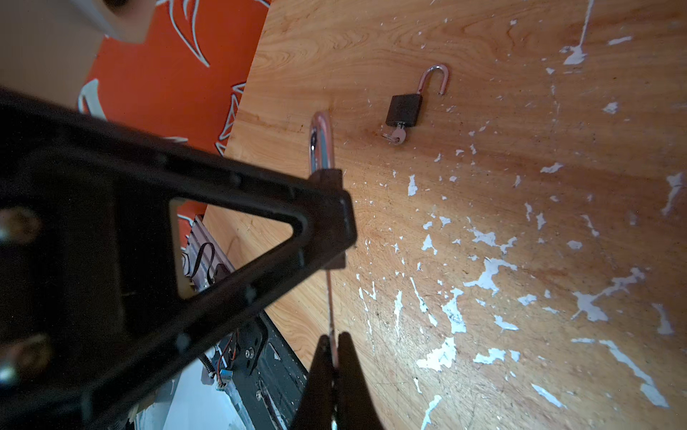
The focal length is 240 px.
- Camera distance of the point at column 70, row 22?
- Approximately 7.5 centimeters
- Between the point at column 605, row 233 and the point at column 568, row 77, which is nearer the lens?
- The point at column 605, row 233
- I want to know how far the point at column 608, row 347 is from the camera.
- Approximately 13.8 centimeters
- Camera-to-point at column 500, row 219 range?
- Approximately 18.3 centimeters
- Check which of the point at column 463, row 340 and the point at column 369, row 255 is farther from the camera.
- The point at column 369, row 255
